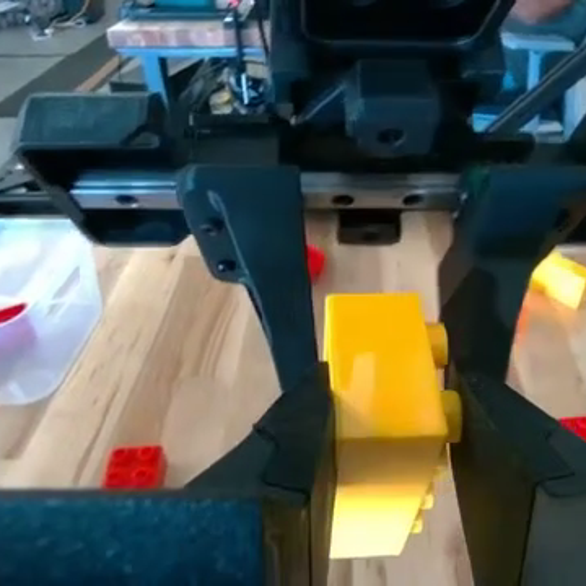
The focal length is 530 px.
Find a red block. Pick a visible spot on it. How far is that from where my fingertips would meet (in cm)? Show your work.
Where the fingertips would meet: pixel (392, 390), depth ≈ 11.0 cm
Red block: pixel (135, 471), depth ≈ 32.1 cm
Ahead = object depth - fingertip depth = 32.1 - 11.0 = 21.1 cm
Right of the fingertips ≈ -13.7 cm
Down from the fingertips ≈ 8.7 cm
Distance = √(ahead² + right² + down²) = √(21.1² + (-13.7)² + 8.7²) = 26.6 cm
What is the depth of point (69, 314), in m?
0.418
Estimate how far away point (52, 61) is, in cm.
412.4
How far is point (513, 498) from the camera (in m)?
0.072
